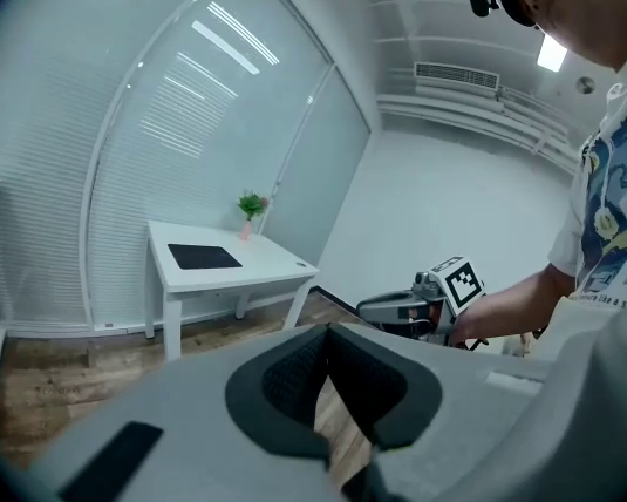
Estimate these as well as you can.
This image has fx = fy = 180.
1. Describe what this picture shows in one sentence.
A wide-angle view from a gripper shows a room with glass partition walls and a wood-look floor, where a person holds a device with a black-and-white marker near a white furnished area.
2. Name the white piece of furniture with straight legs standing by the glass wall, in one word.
Table
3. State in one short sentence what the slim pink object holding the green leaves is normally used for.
It is normally used for holding flowers or plants.
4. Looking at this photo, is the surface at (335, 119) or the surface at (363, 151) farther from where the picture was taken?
The surface at (363, 151) is more distant.
